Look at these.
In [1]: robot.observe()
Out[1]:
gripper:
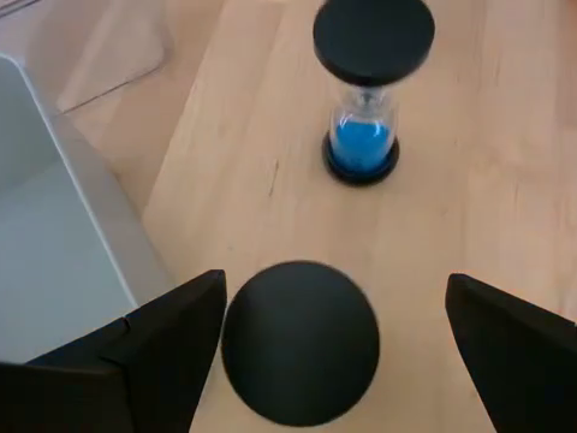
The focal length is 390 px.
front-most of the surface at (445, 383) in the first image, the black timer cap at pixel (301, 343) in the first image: The black timer cap at pixel (301, 343) in the first image
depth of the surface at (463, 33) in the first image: 260 mm
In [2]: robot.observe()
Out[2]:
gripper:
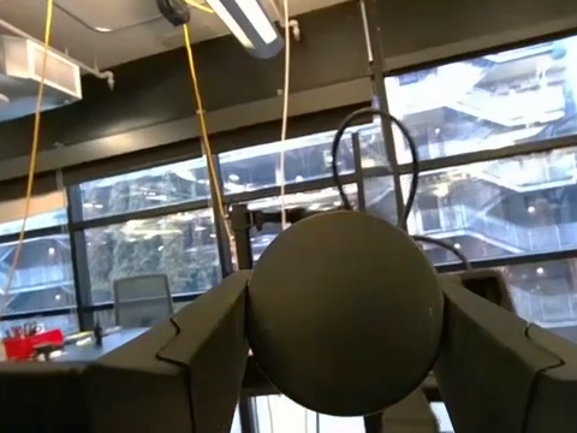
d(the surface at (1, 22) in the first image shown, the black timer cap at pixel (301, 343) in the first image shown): 362 mm
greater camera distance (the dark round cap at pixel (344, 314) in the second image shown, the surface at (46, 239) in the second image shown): The surface at (46, 239) in the second image shown
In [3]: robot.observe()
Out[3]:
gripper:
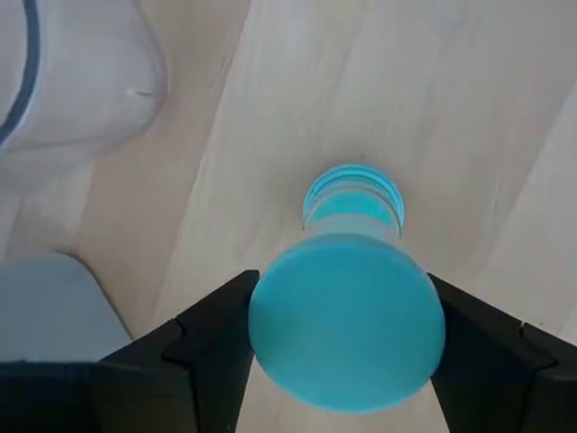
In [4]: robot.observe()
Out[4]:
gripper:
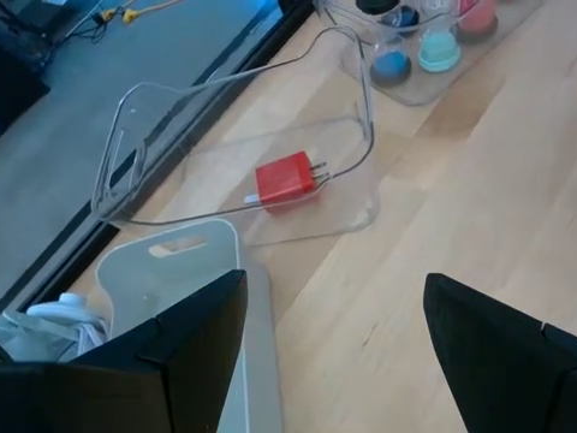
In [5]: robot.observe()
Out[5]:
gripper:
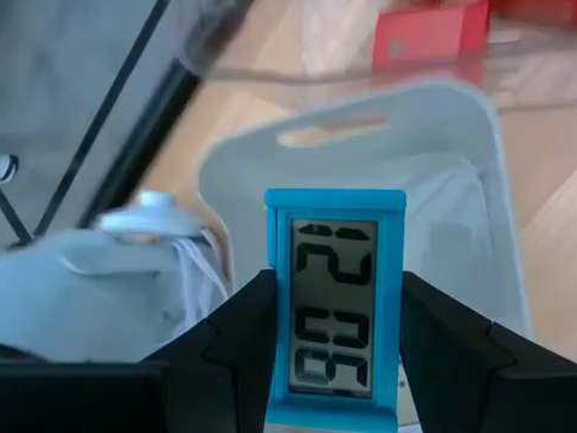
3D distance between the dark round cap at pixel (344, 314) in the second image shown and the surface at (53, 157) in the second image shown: 4262 mm
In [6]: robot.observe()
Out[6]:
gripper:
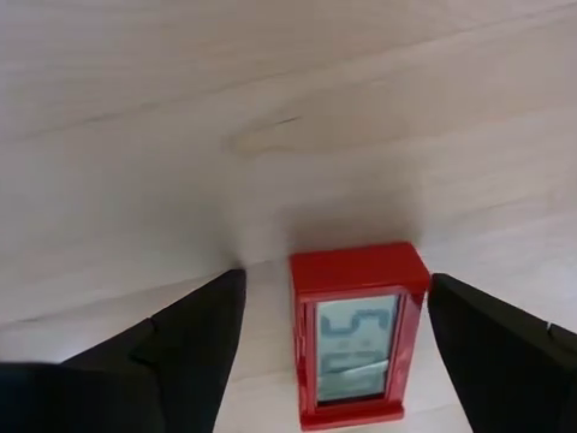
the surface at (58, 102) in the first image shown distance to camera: 279 mm
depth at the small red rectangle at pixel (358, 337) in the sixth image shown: 107 mm
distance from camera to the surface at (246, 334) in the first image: 113 mm
